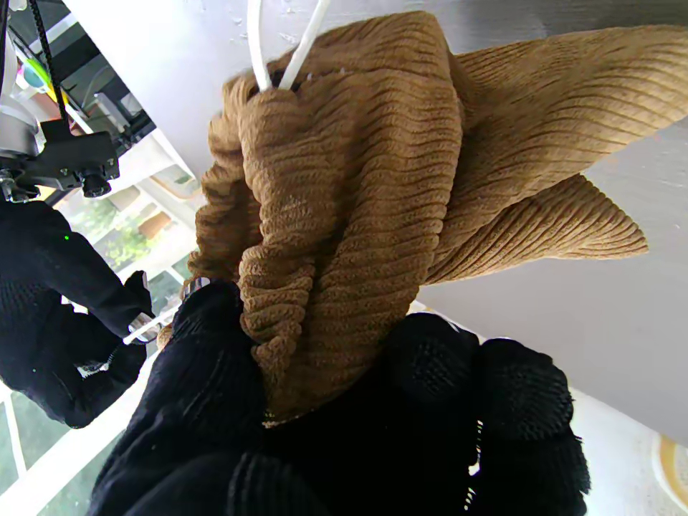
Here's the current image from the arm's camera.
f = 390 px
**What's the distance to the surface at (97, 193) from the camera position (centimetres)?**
23.9

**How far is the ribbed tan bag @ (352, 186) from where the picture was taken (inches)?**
4.6

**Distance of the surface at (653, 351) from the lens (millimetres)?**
338

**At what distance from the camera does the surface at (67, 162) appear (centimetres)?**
21.6

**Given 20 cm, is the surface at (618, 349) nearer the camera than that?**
No.

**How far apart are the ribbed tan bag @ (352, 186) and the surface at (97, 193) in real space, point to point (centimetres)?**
20.5

